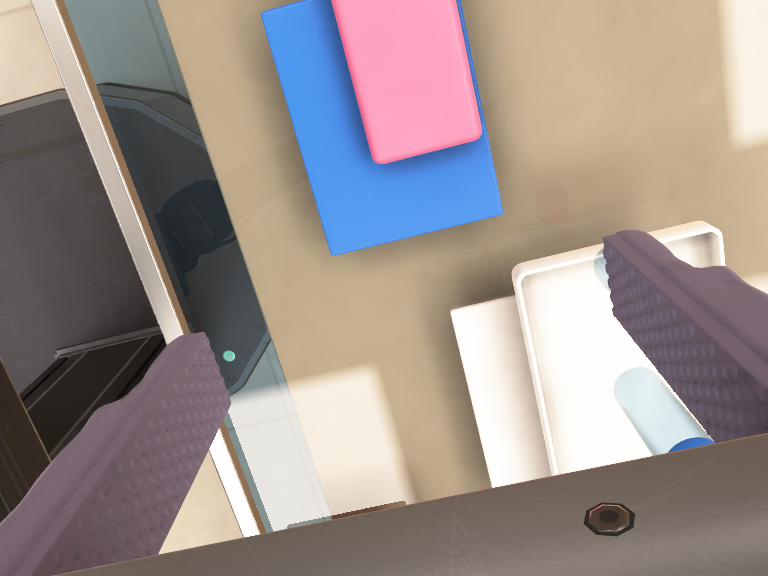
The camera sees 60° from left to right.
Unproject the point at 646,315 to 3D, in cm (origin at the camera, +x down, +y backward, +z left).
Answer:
(0.6, -14.8, -5.8)

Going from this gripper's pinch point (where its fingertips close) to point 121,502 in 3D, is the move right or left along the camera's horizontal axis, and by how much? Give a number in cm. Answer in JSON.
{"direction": "left", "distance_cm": 5.7}

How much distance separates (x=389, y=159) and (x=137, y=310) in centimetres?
80.9

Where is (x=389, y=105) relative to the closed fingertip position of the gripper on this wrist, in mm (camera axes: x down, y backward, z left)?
(-120, -215, 3)

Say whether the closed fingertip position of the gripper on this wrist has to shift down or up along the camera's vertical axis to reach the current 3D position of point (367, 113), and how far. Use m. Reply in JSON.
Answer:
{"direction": "up", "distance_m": 0.115}

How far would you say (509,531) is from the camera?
6.7 centimetres

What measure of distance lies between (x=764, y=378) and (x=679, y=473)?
4.0 cm

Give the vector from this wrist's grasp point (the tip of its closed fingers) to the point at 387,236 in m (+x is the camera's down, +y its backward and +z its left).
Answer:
(-0.045, -0.264, 0.004)

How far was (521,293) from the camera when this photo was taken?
427 millimetres

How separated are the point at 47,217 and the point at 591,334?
907mm

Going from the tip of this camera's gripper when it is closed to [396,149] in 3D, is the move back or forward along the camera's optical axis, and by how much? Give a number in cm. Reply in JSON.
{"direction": "forward", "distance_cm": 22.3}

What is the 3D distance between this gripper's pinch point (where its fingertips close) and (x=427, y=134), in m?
0.244

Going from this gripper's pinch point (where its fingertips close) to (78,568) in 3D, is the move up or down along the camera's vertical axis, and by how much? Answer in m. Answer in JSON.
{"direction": "down", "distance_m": 0.037}

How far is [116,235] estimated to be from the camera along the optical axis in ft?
3.470

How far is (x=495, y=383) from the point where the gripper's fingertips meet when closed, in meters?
0.319

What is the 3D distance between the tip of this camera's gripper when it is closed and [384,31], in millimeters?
256

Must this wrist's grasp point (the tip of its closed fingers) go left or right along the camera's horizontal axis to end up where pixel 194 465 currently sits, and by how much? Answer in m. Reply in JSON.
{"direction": "left", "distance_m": 0.052}

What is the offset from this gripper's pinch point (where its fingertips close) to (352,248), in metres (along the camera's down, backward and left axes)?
(-0.037, -0.267, 0.028)

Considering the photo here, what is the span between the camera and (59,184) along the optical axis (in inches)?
40.60

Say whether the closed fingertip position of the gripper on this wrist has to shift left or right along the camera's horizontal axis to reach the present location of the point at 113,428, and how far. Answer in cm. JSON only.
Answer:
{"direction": "left", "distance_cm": 6.3}
